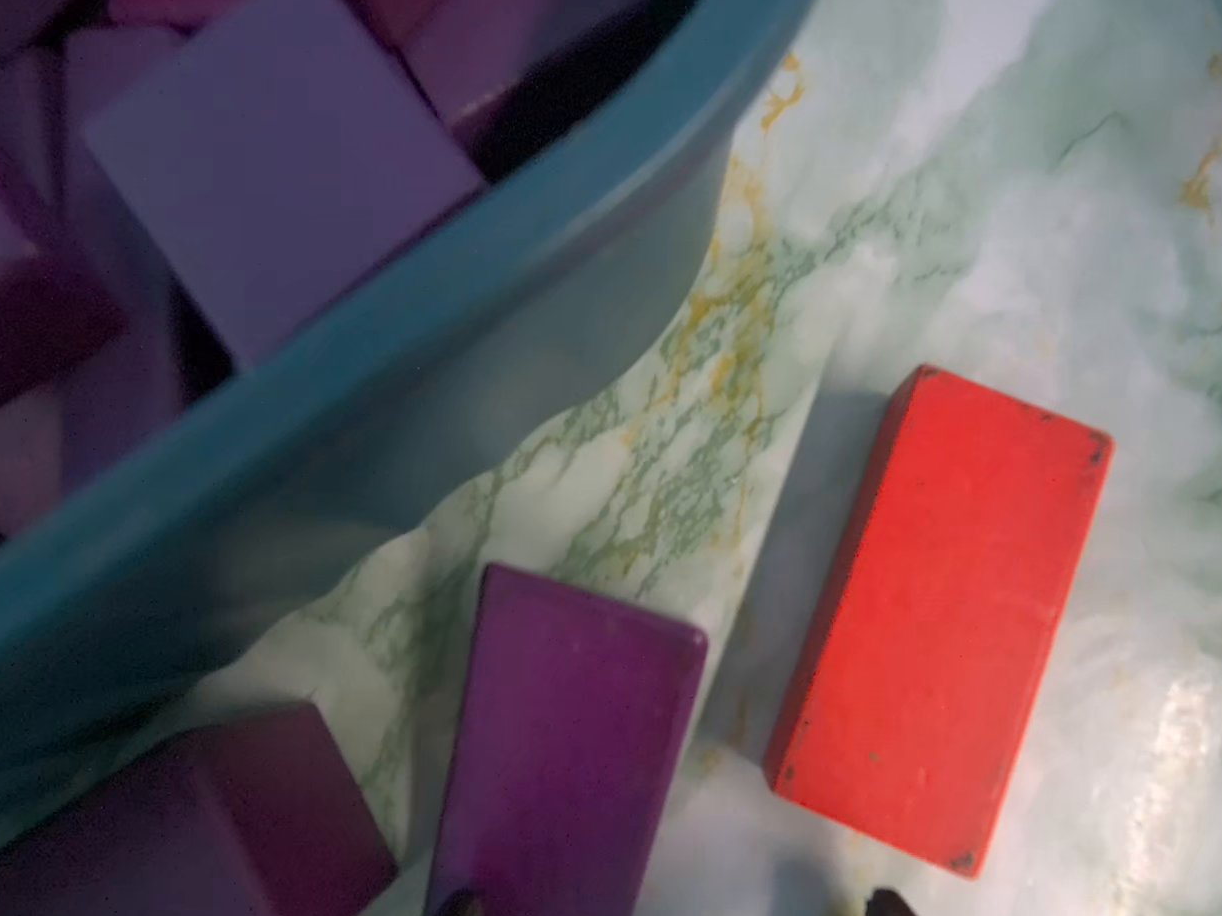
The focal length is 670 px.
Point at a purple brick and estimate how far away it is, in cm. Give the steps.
Pixel: (585, 671)
Endpoints: (450, 773), (656, 827)
Size in pixels = sqrt((656 - 450)^2 + (827 - 773)^2) = 213 px
True size: about 2.9 cm
Depth = focal length * true size / size in pixels = 670 * 2.9 / 213 = 9.1 cm
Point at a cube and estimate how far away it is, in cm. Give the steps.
Pixel: (279, 154)
Endpoints: (162, 251), (397, 65)
Size in pixels = sqrt((397 - 162)^2 + (251 - 65)^2) = 300 px
True size: about 2.9 cm
Depth = focal length * true size / size in pixels = 670 * 2.9 / 300 = 6.5 cm
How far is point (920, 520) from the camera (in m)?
0.092
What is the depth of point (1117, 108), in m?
0.112
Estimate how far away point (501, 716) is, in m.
0.090
